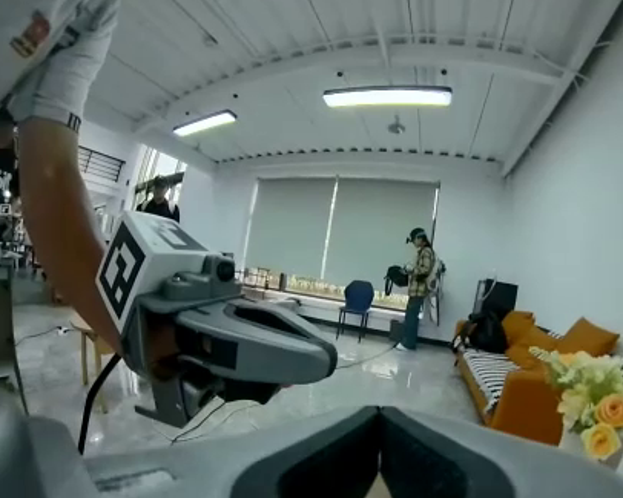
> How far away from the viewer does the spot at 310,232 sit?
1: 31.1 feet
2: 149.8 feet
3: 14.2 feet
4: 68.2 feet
3
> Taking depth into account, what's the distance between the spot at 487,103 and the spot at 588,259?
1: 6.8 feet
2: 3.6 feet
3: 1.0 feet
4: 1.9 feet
1
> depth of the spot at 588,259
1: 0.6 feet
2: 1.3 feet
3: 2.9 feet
3
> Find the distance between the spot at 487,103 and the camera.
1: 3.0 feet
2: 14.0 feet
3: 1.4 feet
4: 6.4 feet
4
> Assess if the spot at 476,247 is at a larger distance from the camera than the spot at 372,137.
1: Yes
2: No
2
